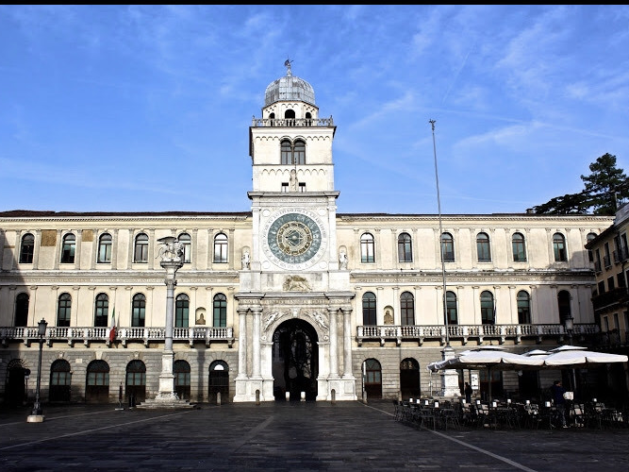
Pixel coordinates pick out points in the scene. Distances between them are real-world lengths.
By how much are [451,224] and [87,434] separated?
3509cm

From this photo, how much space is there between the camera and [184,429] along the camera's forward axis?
2391 centimetres

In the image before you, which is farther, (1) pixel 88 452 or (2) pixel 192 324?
(2) pixel 192 324

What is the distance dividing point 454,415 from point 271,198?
27303 mm

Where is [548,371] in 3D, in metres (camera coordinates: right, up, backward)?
(17.51, -10.13, -47.59)

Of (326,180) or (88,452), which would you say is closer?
(88,452)

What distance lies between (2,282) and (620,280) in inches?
1796

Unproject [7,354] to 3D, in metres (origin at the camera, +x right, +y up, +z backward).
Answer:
(-22.86, -8.80, -46.97)

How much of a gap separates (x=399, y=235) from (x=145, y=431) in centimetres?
3117

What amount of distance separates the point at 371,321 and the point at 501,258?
11.5 metres

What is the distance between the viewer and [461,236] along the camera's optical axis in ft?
166

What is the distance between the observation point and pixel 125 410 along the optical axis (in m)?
38.2

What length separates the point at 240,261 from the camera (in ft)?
163

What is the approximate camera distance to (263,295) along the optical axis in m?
46.7

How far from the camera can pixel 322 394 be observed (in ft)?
150

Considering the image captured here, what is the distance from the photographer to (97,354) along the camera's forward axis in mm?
47361

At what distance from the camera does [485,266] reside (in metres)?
50.2

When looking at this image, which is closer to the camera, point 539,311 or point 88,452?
point 88,452

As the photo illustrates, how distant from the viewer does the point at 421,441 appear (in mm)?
19945

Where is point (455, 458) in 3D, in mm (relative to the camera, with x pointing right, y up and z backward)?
(3538, -5592, -15985)

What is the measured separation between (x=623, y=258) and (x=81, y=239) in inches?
1573
